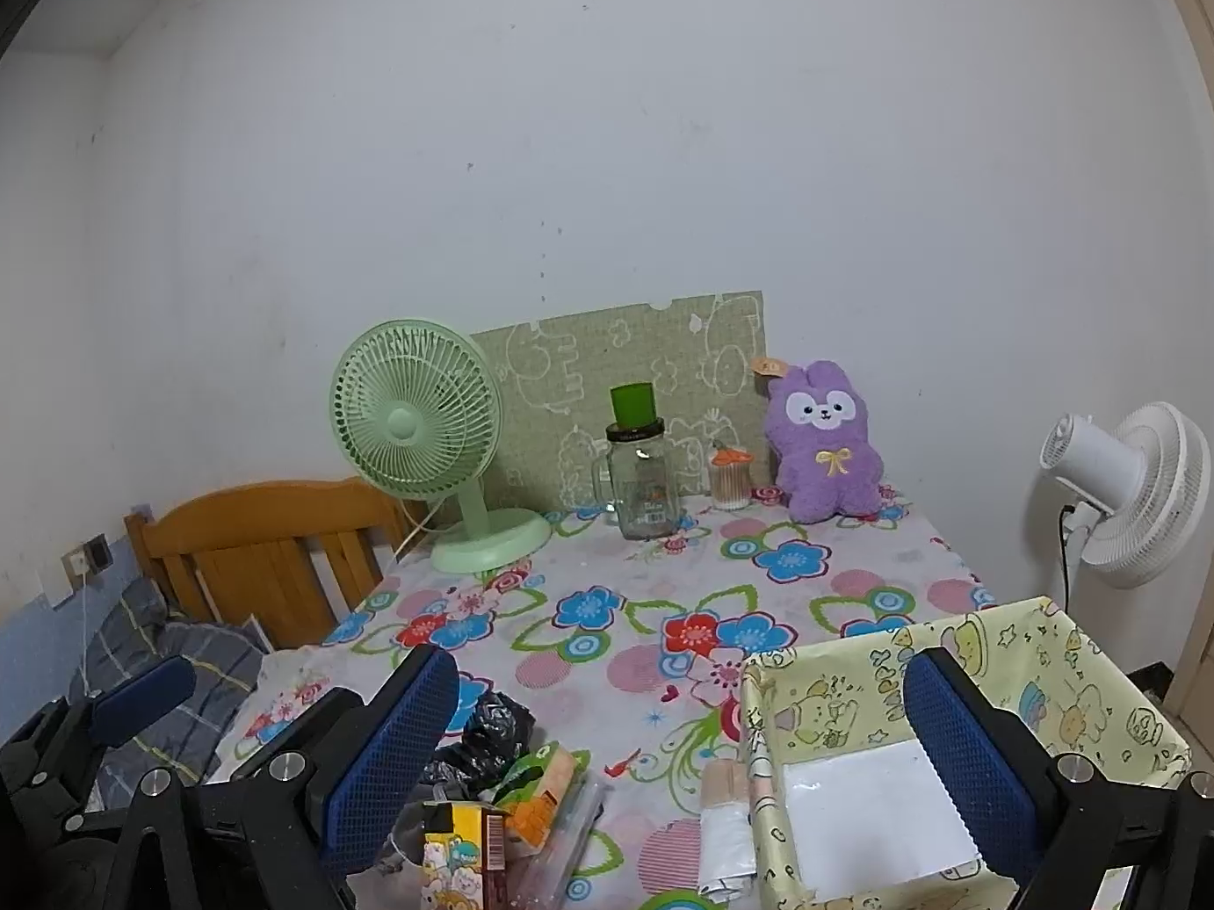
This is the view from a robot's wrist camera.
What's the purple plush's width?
0.118 m
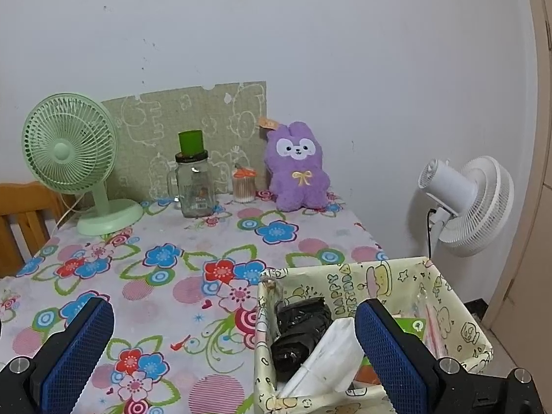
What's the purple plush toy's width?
0.121 m
